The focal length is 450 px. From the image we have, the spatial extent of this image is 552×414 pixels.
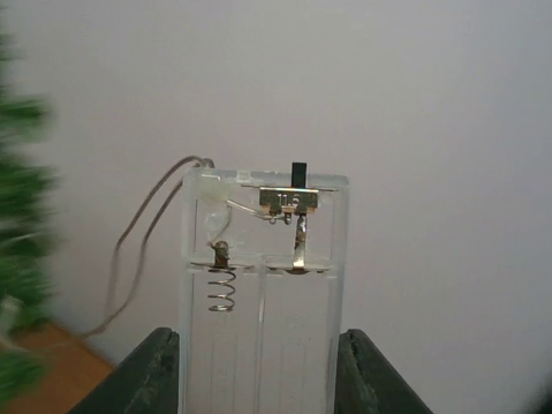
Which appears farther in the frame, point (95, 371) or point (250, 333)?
point (95, 371)

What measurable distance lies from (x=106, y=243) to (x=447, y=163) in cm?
53.9

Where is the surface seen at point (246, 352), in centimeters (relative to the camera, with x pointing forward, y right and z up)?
(9.2, -0.6, -2.9)

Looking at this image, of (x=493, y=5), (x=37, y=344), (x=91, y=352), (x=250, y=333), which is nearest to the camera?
(x=250, y=333)

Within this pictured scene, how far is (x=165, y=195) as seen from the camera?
70.4 cm

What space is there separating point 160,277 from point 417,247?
1.303 feet

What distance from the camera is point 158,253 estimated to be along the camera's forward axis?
2.358ft

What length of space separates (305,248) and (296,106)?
581 mm

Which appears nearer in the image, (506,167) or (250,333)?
(250,333)

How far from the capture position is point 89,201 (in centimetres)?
72.9

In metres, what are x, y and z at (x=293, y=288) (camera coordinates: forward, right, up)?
(0.093, 0.003, -0.017)

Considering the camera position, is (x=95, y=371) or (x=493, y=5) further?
(x=95, y=371)

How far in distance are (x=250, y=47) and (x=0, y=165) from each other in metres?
0.433

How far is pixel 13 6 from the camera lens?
71.1 cm

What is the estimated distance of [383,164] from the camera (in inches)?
25.28

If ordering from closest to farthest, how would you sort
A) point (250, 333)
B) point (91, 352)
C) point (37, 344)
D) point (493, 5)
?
point (250, 333)
point (493, 5)
point (37, 344)
point (91, 352)

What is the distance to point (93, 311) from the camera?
0.753 meters

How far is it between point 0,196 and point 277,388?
291mm

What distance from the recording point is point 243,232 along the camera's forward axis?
3.63 inches

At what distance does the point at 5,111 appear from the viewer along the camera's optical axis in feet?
0.994

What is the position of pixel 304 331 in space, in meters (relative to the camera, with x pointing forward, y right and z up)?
(0.093, 0.006, -0.025)

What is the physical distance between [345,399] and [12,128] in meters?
0.314

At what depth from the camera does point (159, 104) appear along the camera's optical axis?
2.254ft
